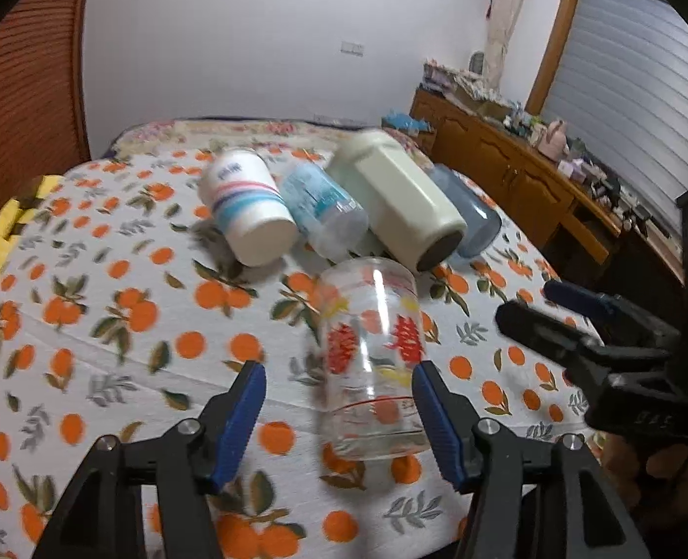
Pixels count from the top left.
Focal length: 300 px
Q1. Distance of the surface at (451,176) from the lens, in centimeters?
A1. Roughly 32.2 centimeters

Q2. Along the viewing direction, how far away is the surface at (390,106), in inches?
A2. Roughly 83.7 inches

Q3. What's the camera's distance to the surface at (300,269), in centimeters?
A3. Roughly 24.8 centimeters

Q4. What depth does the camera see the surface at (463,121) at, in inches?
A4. Roughly 64.8 inches

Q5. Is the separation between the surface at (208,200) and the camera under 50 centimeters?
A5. Yep

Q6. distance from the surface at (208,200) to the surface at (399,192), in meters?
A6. Roughly 0.161 meters

